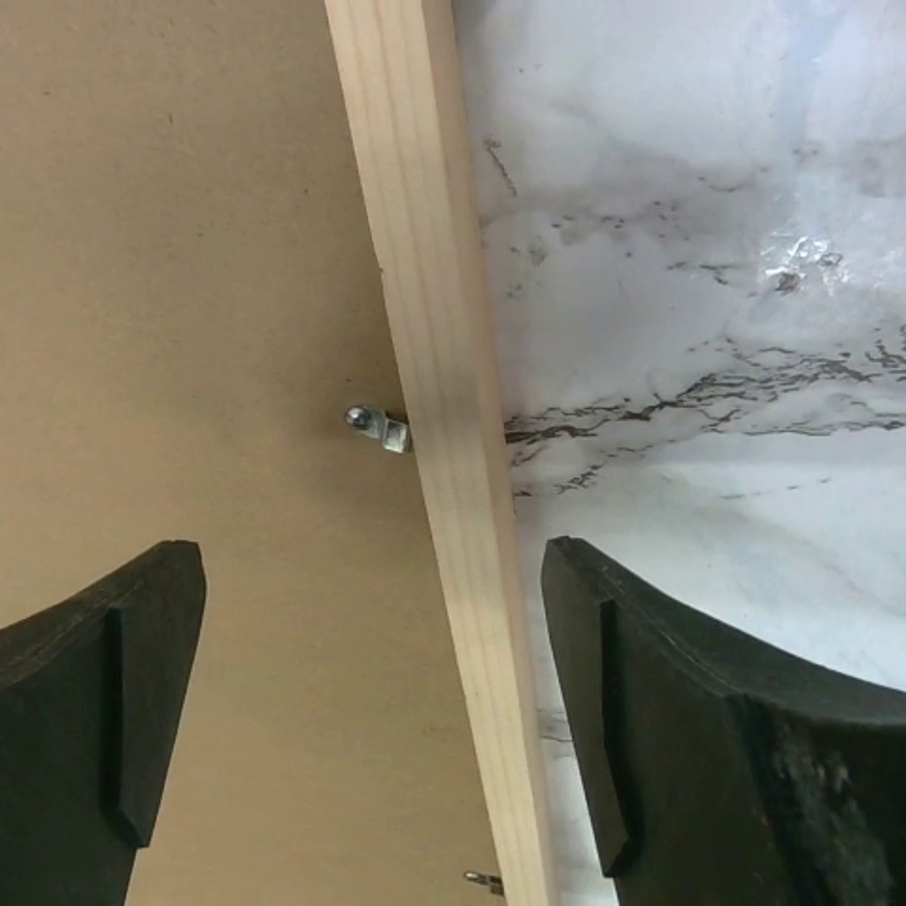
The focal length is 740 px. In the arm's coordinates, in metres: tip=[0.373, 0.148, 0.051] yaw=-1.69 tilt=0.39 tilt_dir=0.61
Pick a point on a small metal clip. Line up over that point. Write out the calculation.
Small metal clip: pixel (367, 419)
Where the gripper would land: (415, 463)
Gap right in the image ≈ -0.010 m
Gap up in the image ≈ 0.012 m
Image right, in the arm's axes = (cos(yaw), sin(yaw)) = (cos(-1.69), sin(-1.69)) = (-0.119, -0.993)
Image up, in the arm's axes = (-sin(yaw), cos(yaw)) = (0.993, -0.119)
Move = gap right * image right + gap up * image up = -0.010 * (-0.119, -0.993) + 0.012 * (0.993, -0.119) = (0.013, 0.009) m
Target = tip + move = (0.373, 0.148) + (0.013, 0.009) = (0.386, 0.157) m
Length of the move = sqrt(0.013^2 + 0.009^2) = 0.016 m
Lined up already (within 0.02 m)? 0.016 < 0.02, so yes
